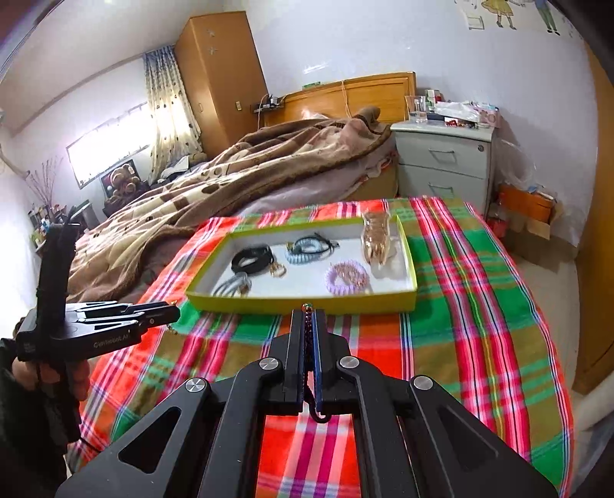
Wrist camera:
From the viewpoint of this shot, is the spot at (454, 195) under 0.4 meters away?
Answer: no
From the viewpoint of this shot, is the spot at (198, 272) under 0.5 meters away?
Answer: yes
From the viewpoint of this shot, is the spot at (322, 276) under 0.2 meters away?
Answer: no
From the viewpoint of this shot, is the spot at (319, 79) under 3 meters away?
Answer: yes
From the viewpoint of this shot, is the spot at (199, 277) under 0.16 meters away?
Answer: no
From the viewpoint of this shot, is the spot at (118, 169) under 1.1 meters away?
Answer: no
